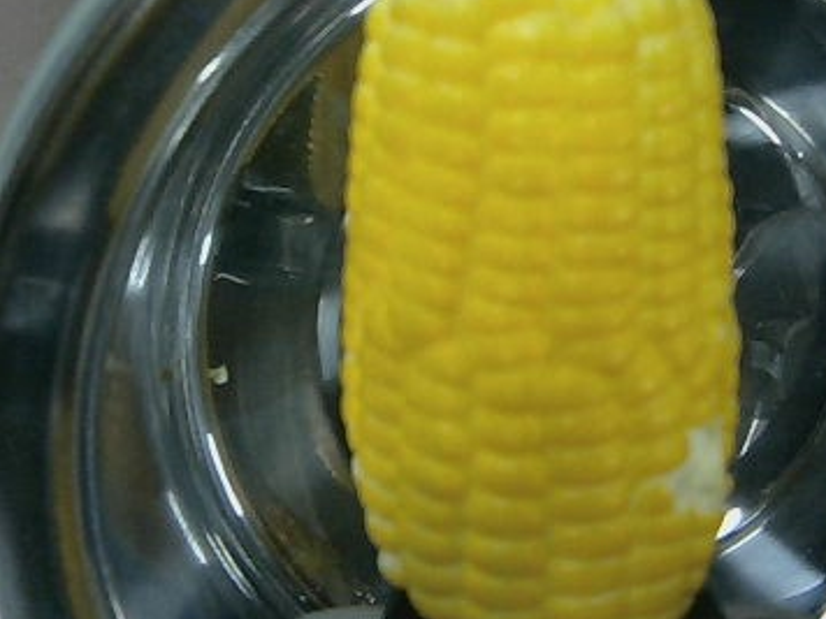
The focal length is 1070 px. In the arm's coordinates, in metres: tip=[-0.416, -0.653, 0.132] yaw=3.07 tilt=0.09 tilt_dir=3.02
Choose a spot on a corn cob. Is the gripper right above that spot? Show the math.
Corn cob: pixel (539, 376)
Going straight down, the gripper lands at: (532, 562)
Gap right in the picture ≈ -0.007 m
Gap up in the picture ≈ 0.042 m
Picture right, in the arm's axes = (cos(yaw), sin(yaw)) = (cos(3.07), sin(3.07)) = (-0.997, 0.072)
Picture up, in the arm's axes = (-sin(yaw), cos(yaw)) = (-0.072, -0.997)
Move = gap right * picture right + gap up * picture up = -0.007 * (-0.997, 0.072) + 0.042 * (-0.072, -0.997) = (0.004, -0.042) m
New position = tip + move = (-0.416, -0.653) + (0.004, -0.042) = (-0.412, -0.695) m
Length of the move = sqrt(0.004^2 + (-0.042)^2) = 0.042 m
Lined up (within 0.02 m)? 0.042 >= 0.02, so no
